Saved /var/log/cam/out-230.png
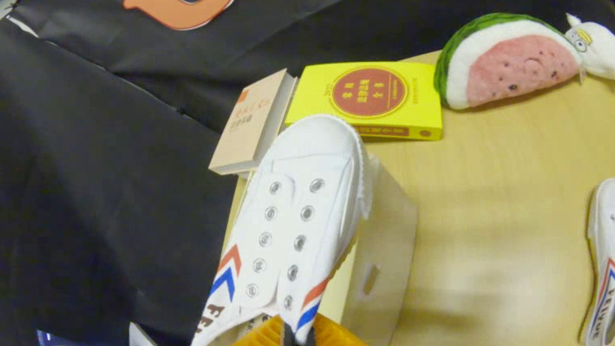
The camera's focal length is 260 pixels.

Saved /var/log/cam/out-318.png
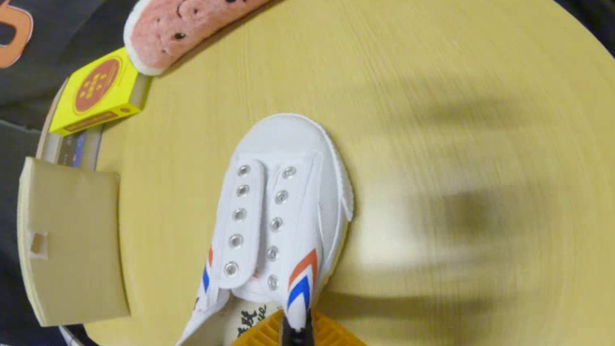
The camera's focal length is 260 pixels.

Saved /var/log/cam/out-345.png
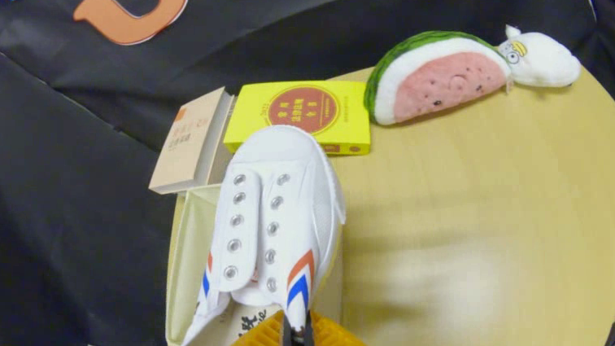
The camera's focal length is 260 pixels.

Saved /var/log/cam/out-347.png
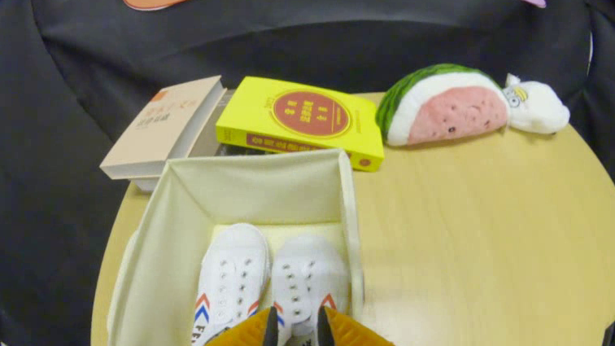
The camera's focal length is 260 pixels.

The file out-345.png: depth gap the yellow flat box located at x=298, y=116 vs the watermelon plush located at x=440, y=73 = 10.7cm
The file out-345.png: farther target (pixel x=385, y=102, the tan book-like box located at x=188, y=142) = The tan book-like box located at x=188, y=142
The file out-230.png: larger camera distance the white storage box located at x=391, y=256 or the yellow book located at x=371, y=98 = The yellow book
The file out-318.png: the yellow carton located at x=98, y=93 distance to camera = 33.6cm
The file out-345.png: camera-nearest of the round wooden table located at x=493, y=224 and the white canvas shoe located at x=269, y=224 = The white canvas shoe
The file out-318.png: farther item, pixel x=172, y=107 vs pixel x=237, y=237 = Pixel x=172, y=107
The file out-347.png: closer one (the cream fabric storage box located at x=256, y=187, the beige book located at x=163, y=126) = The cream fabric storage box
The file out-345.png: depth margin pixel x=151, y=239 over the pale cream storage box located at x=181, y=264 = 48.0cm
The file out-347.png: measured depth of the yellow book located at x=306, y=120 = 40.5cm
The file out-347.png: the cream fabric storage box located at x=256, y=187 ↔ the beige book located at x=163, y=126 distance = 24.4cm
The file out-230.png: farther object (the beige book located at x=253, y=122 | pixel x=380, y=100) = The beige book located at x=253, y=122
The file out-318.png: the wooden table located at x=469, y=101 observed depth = 16.5cm
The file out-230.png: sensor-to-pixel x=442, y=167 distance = 36.3cm
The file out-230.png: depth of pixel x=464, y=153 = 35.1cm
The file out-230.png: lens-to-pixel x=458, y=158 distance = 35.4cm
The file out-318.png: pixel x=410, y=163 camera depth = 17.1cm
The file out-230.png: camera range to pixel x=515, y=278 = 21.6cm
